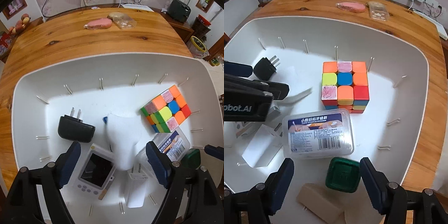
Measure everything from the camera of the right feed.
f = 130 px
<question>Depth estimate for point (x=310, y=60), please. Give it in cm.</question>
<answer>21.5 centimeters.</answer>
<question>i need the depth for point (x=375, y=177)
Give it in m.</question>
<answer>0.080 meters.</answer>
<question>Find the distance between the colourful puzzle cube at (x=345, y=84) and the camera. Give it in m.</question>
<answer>0.142 meters.</answer>
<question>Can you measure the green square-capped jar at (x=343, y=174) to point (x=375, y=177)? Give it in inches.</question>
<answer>2.1 inches.</answer>
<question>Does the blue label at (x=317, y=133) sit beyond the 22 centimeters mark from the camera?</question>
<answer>No.</answer>
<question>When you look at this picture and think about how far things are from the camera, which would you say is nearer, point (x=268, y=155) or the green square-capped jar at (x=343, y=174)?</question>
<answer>The green square-capped jar at (x=343, y=174).</answer>
